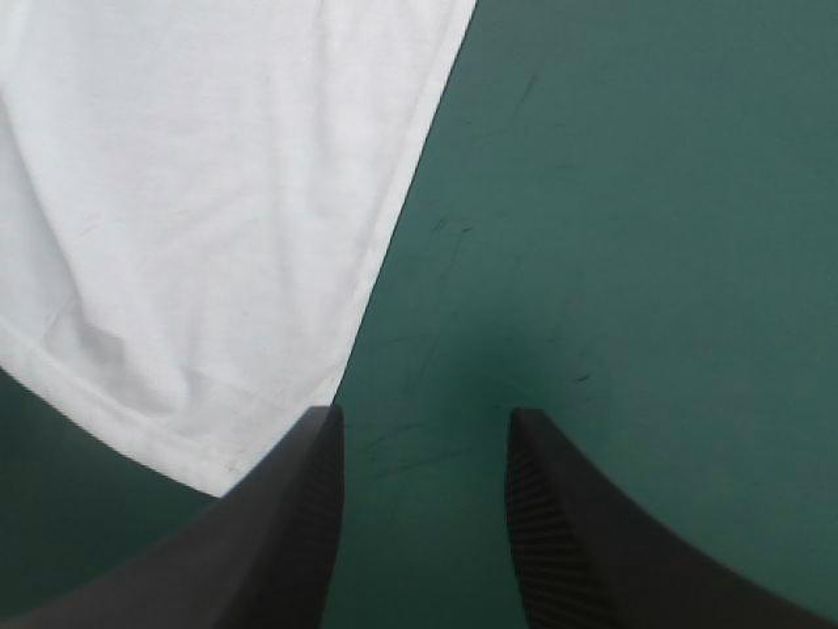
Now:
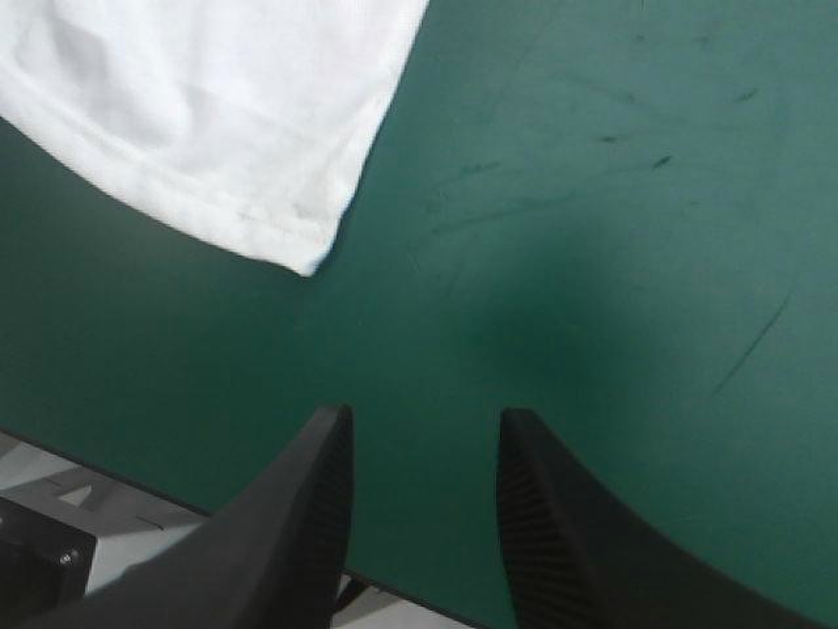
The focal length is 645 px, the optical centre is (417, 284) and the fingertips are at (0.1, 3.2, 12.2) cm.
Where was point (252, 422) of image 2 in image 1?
out of view
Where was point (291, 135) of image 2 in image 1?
[268, 405]
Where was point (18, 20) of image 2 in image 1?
[48, 315]
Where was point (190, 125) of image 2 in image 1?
[189, 398]
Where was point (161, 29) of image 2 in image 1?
[167, 328]
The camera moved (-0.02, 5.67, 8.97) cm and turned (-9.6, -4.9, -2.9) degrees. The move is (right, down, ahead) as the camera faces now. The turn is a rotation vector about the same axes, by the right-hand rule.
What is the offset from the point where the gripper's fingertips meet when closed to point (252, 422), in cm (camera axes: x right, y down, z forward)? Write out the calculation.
In image 1: out of view, so can't triangulate
Estimated depth ≈ 25.3 cm
Right of the camera = (x − centre x) × depth / focal length = (252 − 417) × 25.3 / 645 = -6.5 cm
Down from the camera = (y − centre y) × depth / focal length = (422 − 284) × 25.3 / 645 = 5.4 cm
From the fingertips = (right, down, depth) − fingertips = (-6.5, 5.4, 25.3) − (0.1, 3.2, 12.2) = (-6.6, 2.2, 13.1) cm
Between the fingers? no
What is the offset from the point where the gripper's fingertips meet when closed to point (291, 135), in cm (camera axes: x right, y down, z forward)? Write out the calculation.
In image 1: (268, 405)
Lens distortion: small
Corrected for the turn = (268, 405) rotated by (9.6, 4.9, 2.9) degrees = (324, 288)
Disparity in y = 288 − 135 = 153 px
Pixels from centre = 288 − 284 = 4 px
Depth = (focal length × move down − pixels from centre × move ahead) / disparity = (645 × 5.67 − 4 × 8.97) / 153 = (3657.15 − 35.88) / 153 = 3621.27 / 153 = 23.7 cm
Right of the camera = (x − centre x) × depth / focal length = (291 − 417) × 23.7 / 645 = -4.6 cm
Down from the camera = (y − centre y) × depth / focal length = (135 − 284) × 23.7 / 645 = -5.5 cm
From the fingertips = (right, down, depth) − fingertips = (-4.6, -5.5, 23.7) − (0.1, 3.2, 12.2) = (-4.7, -8.7, 11.5) cm
Between the fingers? no
